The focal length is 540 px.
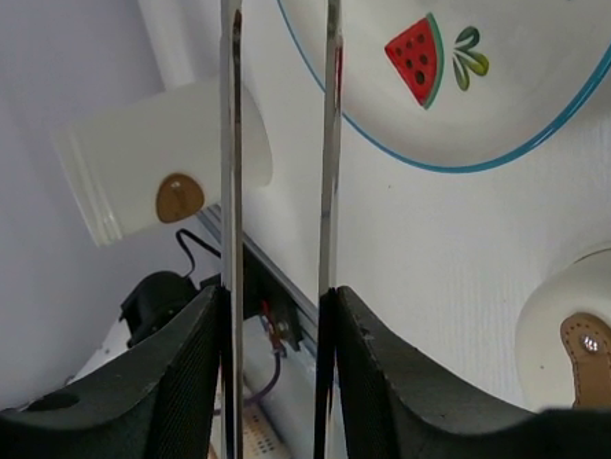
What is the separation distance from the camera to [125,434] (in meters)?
0.060

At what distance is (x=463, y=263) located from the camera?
250mm

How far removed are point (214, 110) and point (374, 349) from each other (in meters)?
0.348

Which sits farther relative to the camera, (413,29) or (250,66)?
(250,66)

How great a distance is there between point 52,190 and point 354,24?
67.6 centimetres

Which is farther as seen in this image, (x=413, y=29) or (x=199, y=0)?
(x=199, y=0)

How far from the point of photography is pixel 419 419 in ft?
0.217

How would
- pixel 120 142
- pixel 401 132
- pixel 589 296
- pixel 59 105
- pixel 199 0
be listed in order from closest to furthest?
1. pixel 589 296
2. pixel 401 132
3. pixel 120 142
4. pixel 199 0
5. pixel 59 105

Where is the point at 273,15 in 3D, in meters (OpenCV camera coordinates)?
(-0.020, -0.132, 0.328)

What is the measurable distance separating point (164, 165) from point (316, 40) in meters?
0.186

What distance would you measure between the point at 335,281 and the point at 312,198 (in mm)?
67

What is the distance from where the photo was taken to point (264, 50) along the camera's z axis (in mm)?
364

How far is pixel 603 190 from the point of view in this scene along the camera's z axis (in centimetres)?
16.5

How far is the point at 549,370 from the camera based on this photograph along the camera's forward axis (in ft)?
0.604

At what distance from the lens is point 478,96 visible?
186 mm

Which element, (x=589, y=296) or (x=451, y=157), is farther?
(x=451, y=157)

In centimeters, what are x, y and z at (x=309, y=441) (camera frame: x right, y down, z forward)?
(0.6, 29.8, 76.0)

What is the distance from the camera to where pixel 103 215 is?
394 millimetres

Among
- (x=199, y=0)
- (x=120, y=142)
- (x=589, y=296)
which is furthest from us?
(x=199, y=0)

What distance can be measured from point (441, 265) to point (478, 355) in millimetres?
48

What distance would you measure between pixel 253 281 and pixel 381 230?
1.054 feet

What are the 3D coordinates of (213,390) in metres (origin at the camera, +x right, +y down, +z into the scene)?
(-0.022, 0.038, 0.127)

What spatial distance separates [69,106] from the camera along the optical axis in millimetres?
751
